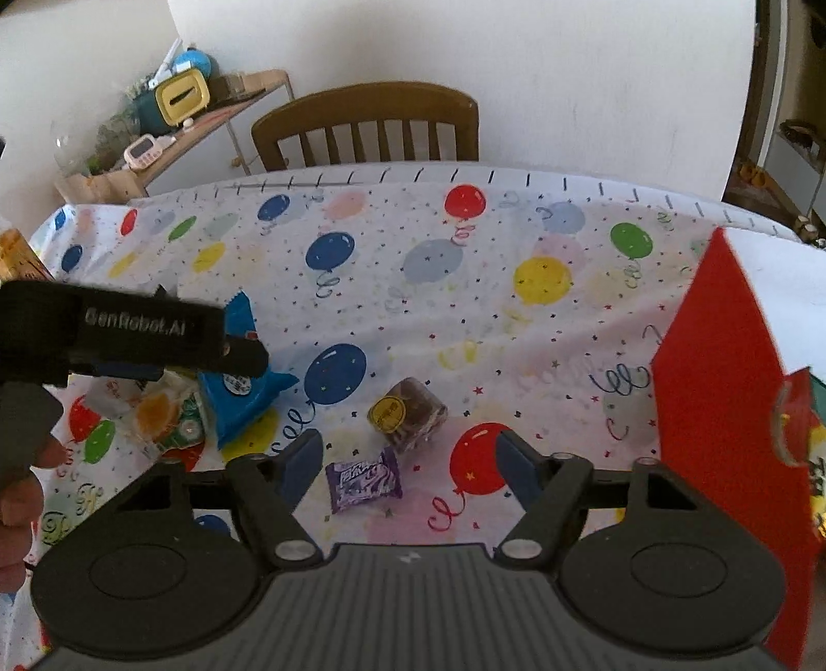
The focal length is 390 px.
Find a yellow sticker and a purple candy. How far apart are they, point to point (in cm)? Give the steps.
Yellow sticker: at (390, 414), depth ~ 19.1 cm
Purple candy: at (364, 480), depth ~ 18.7 cm
Gap in the image plane ~ 3.7 cm
Depth gap = 19.1 - 18.7 = 0.4 cm
Distance = sqrt(gap in the image plane**2 + depth gap**2) = sqrt(3.7**2 + 0.4**2) = 3.7 cm
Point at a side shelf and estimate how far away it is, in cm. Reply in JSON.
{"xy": [203, 131], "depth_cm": 65.6}
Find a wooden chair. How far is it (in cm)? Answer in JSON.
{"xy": [370, 102], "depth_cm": 59.9}
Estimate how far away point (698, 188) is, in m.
0.821
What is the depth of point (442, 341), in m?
0.244
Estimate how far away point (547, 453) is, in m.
0.188
